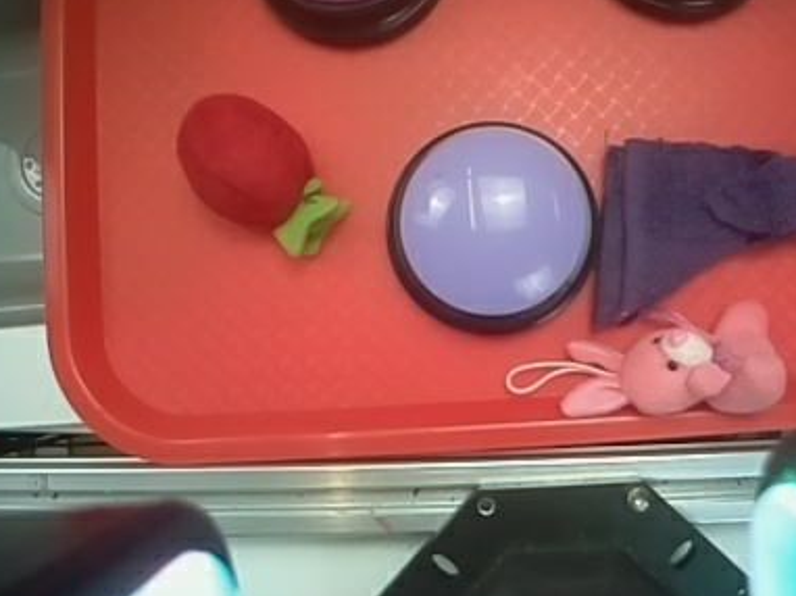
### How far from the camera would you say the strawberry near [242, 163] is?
approx. 25.6 centimetres

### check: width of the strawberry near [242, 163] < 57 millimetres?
yes

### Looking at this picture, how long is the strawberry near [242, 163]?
approx. 6.9 centimetres

